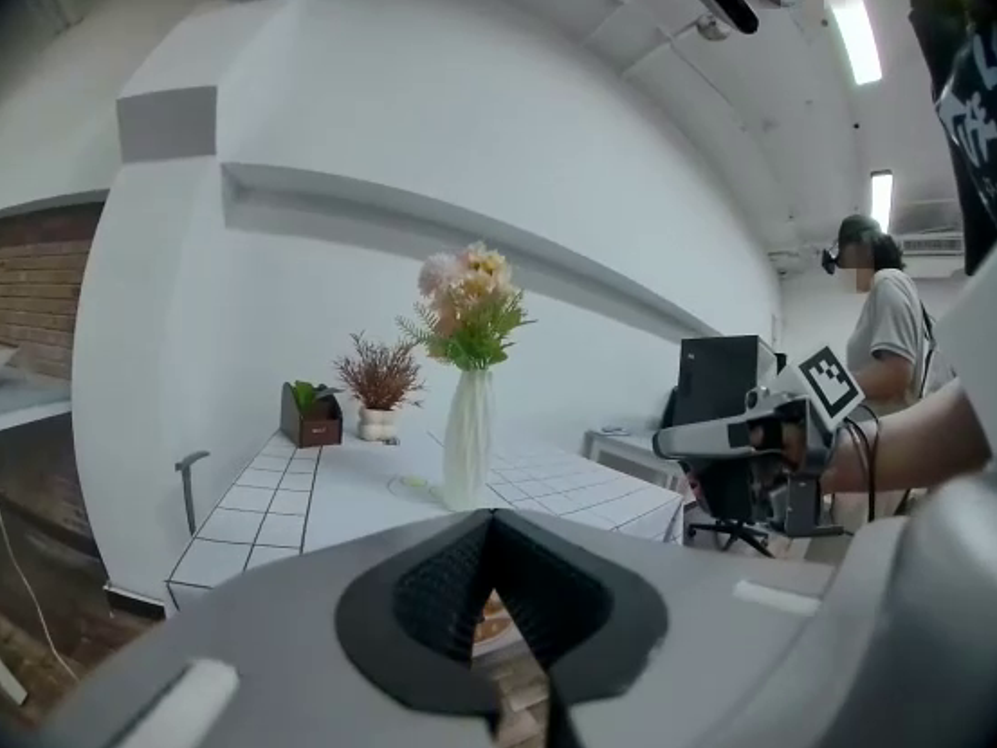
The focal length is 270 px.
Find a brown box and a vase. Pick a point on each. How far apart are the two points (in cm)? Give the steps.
Brown box: pixel (316, 429), depth ≈ 52.7 cm
Vase: pixel (469, 422), depth ≈ 36.8 cm
Gap across the image ≈ 35.9 cm
Depth gap = 52.7 - 36.8 = 15.9 cm
Straight-line distance = √(gap across the image² + depth gap²) = √(35.9² + 15.9²) = 39.3 cm
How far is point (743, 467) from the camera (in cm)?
17.6
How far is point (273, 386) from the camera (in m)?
0.715
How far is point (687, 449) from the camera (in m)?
0.186
